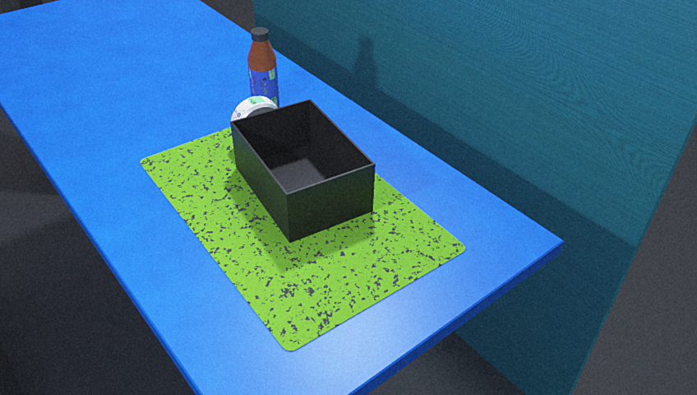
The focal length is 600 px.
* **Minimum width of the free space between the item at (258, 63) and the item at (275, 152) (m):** 0.11
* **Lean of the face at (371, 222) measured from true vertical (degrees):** 90
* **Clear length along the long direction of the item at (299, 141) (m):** 0.20
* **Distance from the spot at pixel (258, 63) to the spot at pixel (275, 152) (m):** 0.16
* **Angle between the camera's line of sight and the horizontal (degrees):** 40
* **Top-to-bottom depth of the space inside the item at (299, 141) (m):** 0.09
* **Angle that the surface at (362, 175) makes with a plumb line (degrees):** 0
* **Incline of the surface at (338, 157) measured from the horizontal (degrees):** 90
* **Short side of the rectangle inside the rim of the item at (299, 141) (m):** 0.13
